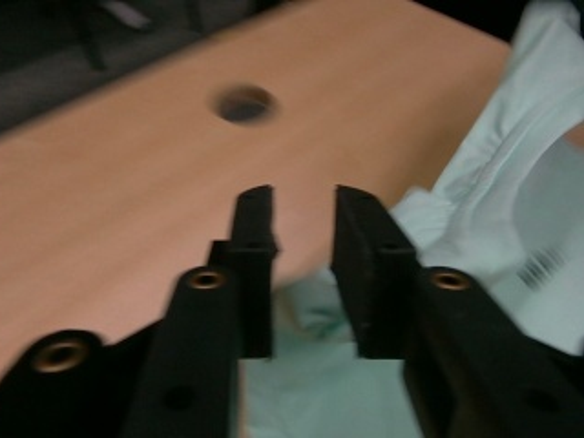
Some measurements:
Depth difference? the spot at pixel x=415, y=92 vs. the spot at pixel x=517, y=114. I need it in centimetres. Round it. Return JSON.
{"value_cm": 14}
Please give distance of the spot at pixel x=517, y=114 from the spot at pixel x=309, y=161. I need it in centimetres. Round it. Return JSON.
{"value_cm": 12}
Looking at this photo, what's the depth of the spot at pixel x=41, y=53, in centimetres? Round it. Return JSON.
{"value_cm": 104}
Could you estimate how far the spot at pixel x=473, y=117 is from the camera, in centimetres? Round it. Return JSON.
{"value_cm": 31}
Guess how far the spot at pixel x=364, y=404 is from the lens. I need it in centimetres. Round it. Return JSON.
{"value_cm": 18}
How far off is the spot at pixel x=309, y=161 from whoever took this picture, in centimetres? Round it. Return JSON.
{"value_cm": 26}
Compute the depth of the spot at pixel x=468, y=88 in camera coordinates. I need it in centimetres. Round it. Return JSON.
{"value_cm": 33}
